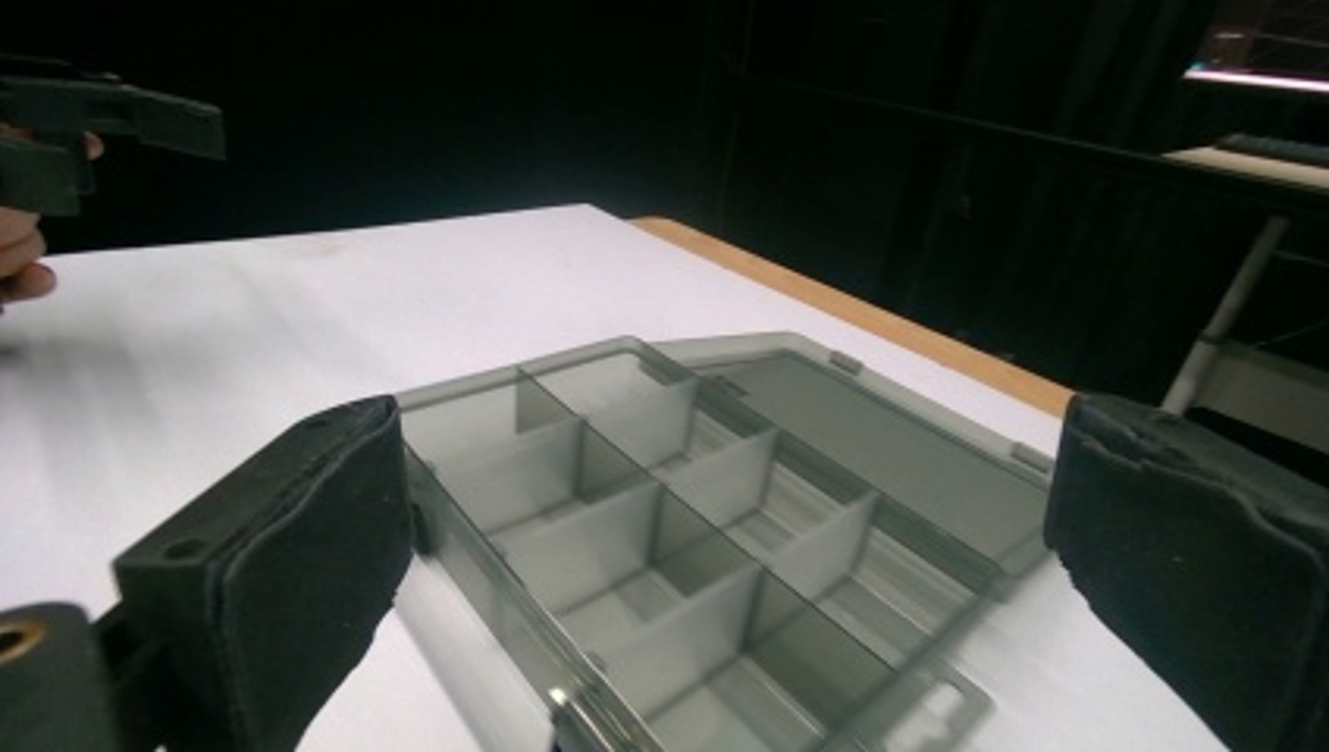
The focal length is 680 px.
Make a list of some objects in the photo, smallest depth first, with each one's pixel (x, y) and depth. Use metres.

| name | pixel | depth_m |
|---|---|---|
| clear plastic compartment box | [763, 540] | 0.273 |
| black keyboard | [1255, 145] | 1.157 |

